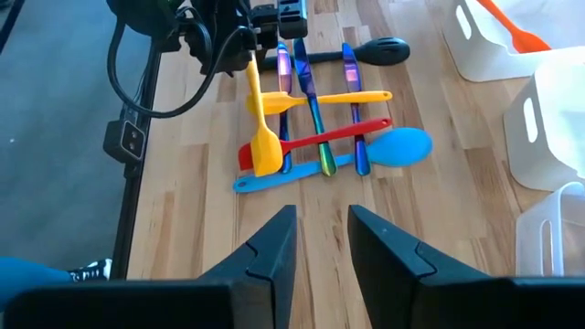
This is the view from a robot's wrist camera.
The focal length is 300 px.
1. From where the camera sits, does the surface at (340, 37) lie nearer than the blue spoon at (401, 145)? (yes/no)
No
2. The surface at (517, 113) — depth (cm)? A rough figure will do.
37 cm
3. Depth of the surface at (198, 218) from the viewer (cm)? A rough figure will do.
39 cm
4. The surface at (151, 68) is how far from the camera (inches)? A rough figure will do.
20 in
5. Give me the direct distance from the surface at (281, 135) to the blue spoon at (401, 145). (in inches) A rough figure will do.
6 in
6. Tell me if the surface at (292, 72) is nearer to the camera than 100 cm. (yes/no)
Yes
